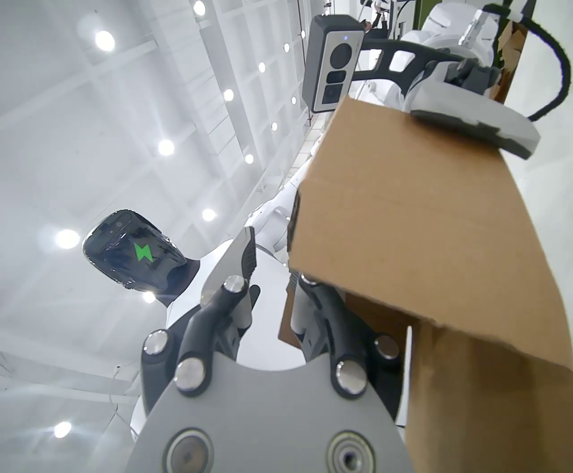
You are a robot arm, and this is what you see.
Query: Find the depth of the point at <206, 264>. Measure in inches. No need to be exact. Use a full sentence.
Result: Along the camera's viewing axis, the point at <206, 264> is 19 inches out.
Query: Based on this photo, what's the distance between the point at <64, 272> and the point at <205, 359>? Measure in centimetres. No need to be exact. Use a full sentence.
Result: The real-world distance between the point at <64, 272> and the point at <205, 359> is approximately 422 centimetres.
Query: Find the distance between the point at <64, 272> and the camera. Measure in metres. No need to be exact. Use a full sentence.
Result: From the viewpoint of this photo, the point at <64, 272> is 2.87 metres away.
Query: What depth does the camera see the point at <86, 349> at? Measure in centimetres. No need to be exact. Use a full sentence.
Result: The point at <86, 349> appears at a camera distance of 322 centimetres.
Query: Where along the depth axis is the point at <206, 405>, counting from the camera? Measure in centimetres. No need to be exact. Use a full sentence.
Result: The point at <206, 405> appears at a camera distance of 5 centimetres.
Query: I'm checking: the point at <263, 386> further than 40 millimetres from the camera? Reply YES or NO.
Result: YES
